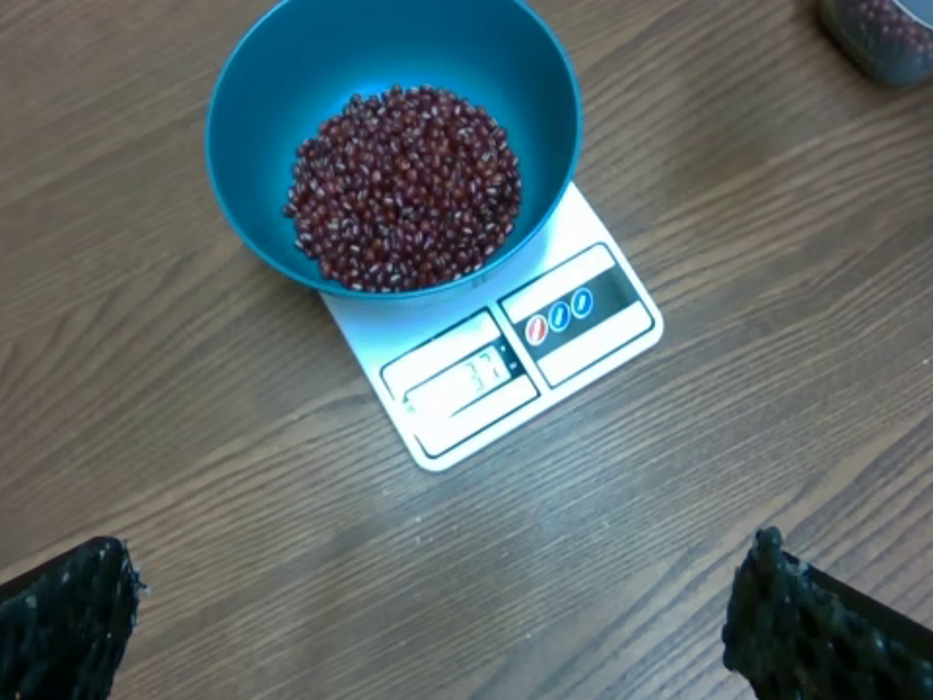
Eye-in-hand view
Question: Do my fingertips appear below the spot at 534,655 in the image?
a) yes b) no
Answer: b

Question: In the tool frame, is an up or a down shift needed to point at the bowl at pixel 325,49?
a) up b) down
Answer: a

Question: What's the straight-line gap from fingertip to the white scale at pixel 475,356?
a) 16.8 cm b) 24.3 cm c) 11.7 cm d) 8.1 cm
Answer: b

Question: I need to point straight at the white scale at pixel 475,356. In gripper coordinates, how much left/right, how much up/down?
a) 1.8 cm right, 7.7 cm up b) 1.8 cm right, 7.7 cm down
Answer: b

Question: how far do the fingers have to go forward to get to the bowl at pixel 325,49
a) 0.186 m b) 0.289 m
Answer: b

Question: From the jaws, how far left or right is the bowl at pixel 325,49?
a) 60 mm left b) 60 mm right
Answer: a

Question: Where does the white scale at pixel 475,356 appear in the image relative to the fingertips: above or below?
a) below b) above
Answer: b

